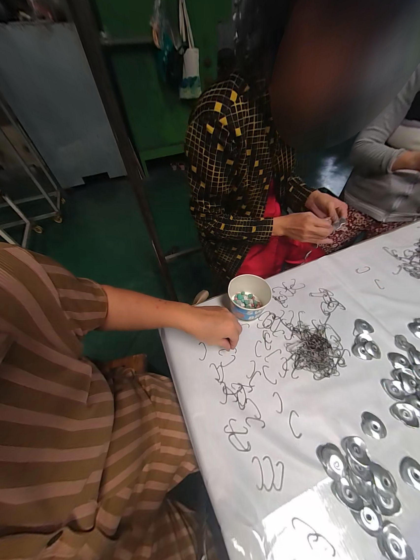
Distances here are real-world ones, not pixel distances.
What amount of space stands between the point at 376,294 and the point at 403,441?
12.03 inches

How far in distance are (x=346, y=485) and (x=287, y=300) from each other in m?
0.327

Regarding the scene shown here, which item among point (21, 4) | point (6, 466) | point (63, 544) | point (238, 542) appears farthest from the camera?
point (21, 4)

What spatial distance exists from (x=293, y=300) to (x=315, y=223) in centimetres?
19.6

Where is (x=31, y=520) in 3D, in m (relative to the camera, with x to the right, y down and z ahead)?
(-0.153, 0.206, 0.167)

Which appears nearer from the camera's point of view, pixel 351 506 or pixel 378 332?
pixel 351 506

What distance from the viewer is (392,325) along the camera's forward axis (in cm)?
44.2

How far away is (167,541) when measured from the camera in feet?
1.255

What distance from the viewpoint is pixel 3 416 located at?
15.9cm

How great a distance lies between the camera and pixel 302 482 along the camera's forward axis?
0.968ft

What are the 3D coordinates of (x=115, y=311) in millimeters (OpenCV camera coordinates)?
(-167, 56, 346)

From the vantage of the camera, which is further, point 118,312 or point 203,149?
point 203,149

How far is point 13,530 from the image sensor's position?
156 mm

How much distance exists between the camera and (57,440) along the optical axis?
194 millimetres

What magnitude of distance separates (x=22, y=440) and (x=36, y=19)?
269.7cm

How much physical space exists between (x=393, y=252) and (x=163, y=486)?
0.818 m

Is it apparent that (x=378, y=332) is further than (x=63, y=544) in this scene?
Yes

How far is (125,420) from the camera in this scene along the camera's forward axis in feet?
1.088

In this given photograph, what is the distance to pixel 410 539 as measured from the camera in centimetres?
25.6

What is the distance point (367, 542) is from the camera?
0.257 meters

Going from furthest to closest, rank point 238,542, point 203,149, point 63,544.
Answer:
point 203,149
point 238,542
point 63,544

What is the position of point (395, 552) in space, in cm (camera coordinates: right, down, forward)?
(23.7, 34.8, 24.9)

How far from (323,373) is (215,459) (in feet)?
0.820
